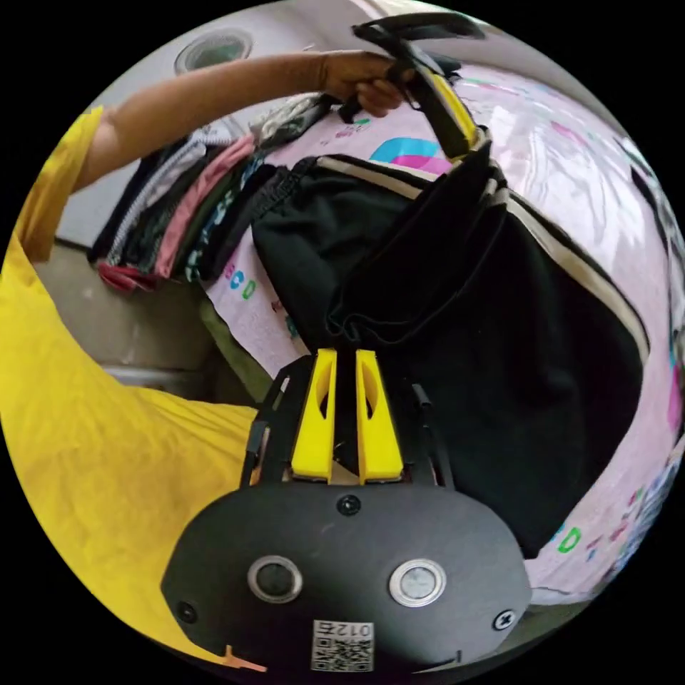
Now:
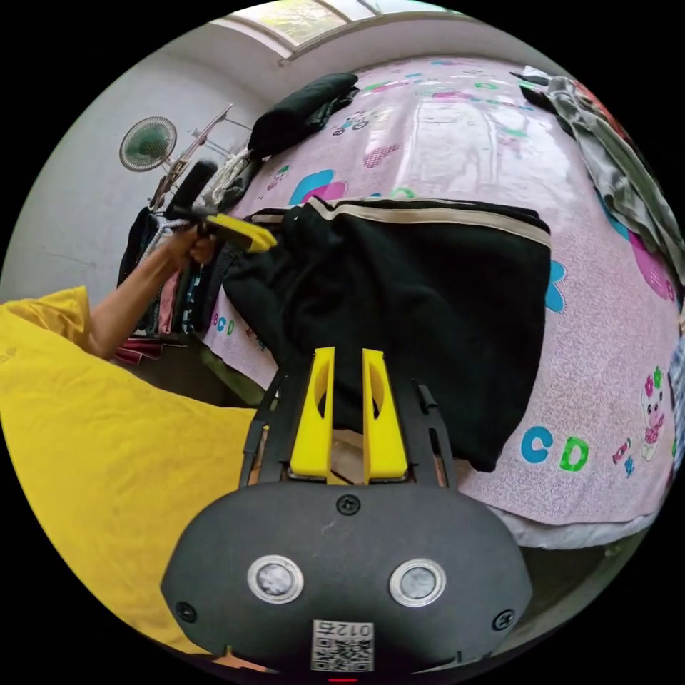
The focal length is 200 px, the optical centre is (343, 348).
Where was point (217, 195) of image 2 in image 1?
[268, 129]
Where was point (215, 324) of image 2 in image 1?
[228, 277]
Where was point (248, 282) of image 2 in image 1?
[291, 239]
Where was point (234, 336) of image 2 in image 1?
[252, 303]
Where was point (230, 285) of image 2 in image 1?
[264, 235]
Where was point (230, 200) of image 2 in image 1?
[282, 138]
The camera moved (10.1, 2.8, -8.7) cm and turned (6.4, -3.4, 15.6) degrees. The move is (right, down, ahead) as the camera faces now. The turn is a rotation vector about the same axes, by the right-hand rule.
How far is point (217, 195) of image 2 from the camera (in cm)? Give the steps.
In image 1: (268, 129)
Lens distortion: too large to triangulate
Estimated depth ≈ 57.5 cm
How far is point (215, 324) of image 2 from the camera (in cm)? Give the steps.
In image 1: (228, 277)
Lens distortion: too large to triangulate
Estimated depth ≈ 47.5 cm
